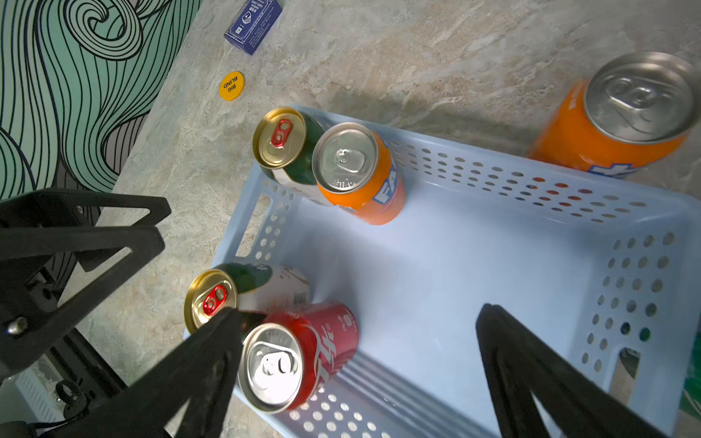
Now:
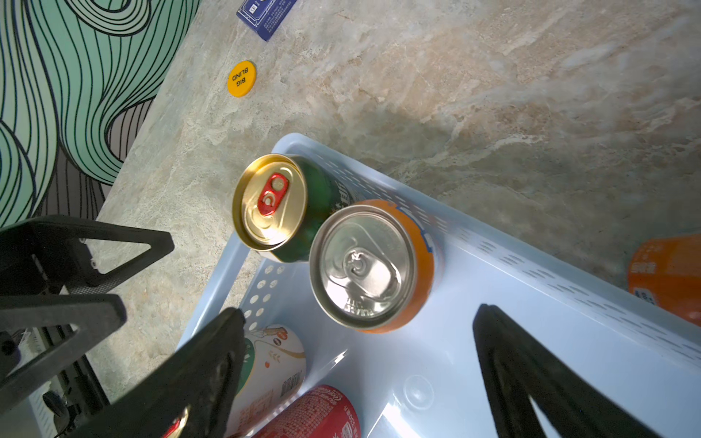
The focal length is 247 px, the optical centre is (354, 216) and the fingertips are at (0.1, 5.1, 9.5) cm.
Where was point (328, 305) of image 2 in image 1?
[326, 190]
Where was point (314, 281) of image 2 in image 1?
[315, 174]
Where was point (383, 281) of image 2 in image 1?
[359, 164]
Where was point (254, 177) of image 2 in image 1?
[268, 124]
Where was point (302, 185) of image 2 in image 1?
[301, 124]
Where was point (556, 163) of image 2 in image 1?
[472, 112]
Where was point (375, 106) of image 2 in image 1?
[344, 92]
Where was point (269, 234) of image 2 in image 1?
[280, 159]
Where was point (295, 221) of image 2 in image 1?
[298, 148]
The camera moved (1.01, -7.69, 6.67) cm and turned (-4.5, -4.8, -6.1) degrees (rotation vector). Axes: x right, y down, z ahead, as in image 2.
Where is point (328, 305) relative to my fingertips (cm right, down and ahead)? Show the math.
Match in image 1: (326, 190)
Lens distortion: small
With the camera's turn undone = (326, 190) rotated by (4.5, 4.8, 6.1) degrees = (351, 169)
Disparity in y = 169 - 305 = -136 px
Pixels from centre = 169 - 216 = -47 px
Depth = (focal length · move down - pixels from centre · move ahead) / disparity = (247 · (-7.69) - (-47) · 6.67) / (-136) = (-1899.43 - (-313.49)) / (-136) = -1585.94 / (-136) = 11.7 cm
Right of the camera ≈ -1.2 cm
Down from the camera ≈ 3.9 cm
From the fingertips = (right, down, depth) - fingertips = (-1.2, 3.9, 11.7) - (0.1, 5.1, 9.5) = (-1.3, -1.2, 2.2) cm
Would the fingertips close on that exact spot? no
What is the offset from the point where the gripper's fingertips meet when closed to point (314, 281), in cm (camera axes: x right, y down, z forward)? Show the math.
Match in image 1: (315, 174)
Lens distortion: small
With the camera's turn undone = (315, 174) rotated by (4.5, 4.8, 6.1) degrees = (341, 151)
Disparity in y = 151 - 281 = -130 px
Pixels from centre = 151 - 216 = -65 px
Depth = (focal length · move down - pixels from centre · move ahead) / disparity = (247 · (-7.69) - (-65) · 6.67) / (-130) = (-1899.43 - (-433.55)) / (-130) = -1465.88 / (-130) = 11.3 cm
Right of the camera ≈ -1.8 cm
Down from the camera ≈ 2.8 cm
From the fingertips = (right, down, depth) - fingertips = (-1.8, 2.8, 11.3) - (0.1, 5.1, 9.5) = (-1.9, -2.3, 1.8) cm
Would the fingertips close on that exact spot? no
